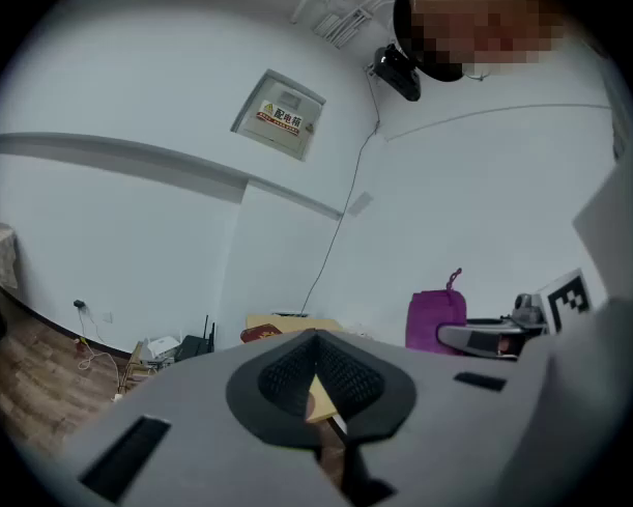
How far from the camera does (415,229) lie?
2.414ft

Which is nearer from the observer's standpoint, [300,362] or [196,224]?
[300,362]

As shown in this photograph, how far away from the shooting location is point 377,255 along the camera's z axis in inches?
35.72

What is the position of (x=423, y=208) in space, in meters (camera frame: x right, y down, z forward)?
(0.561, -0.234, 0.715)

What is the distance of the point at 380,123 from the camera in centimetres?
101.9

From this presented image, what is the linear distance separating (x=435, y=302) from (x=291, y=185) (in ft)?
2.871

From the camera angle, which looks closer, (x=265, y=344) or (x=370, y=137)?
(x=265, y=344)

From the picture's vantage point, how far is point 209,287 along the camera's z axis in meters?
0.858

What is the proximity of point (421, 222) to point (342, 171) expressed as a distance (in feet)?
1.998

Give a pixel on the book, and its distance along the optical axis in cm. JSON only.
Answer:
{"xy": [277, 330], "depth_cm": 67.3}

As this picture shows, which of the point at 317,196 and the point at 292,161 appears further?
the point at 317,196

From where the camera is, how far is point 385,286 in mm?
822

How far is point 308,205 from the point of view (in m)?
0.988

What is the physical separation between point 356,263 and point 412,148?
32.95 inches

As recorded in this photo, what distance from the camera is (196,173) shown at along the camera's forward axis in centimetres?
71.7

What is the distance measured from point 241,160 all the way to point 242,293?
2.517ft

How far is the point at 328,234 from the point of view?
1104 millimetres

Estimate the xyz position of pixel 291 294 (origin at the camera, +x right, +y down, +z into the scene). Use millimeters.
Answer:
(-172, 287, 1053)
